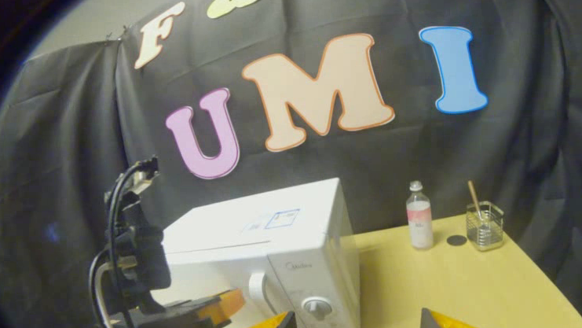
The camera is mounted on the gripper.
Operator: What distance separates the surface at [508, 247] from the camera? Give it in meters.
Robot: 0.395 m
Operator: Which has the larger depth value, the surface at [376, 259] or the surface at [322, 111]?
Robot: the surface at [322, 111]
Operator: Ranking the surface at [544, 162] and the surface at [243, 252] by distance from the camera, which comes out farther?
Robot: the surface at [544, 162]
